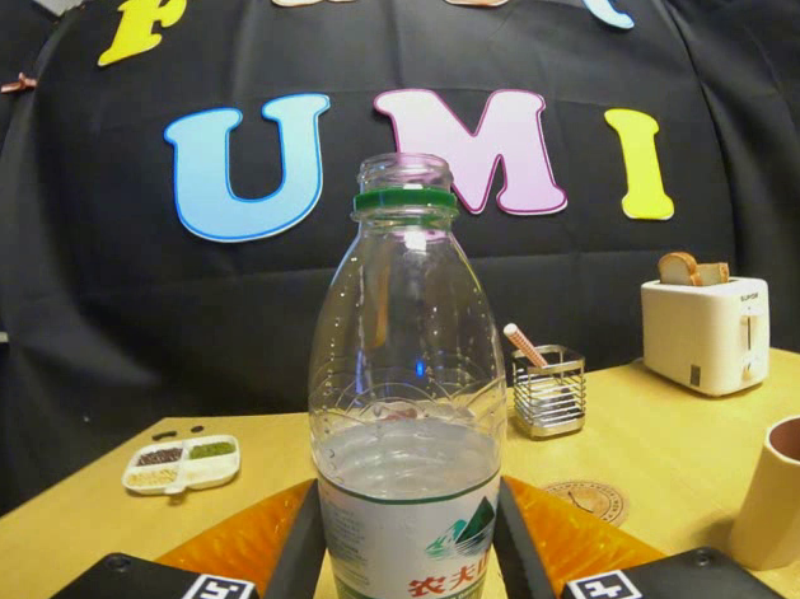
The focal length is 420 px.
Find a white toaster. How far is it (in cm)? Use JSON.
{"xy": [702, 318], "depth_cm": 46.9}
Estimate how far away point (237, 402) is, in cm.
68.2
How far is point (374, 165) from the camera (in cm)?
11.2
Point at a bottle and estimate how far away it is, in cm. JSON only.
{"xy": [408, 388], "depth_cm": 10.4}
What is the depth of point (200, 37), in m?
0.606
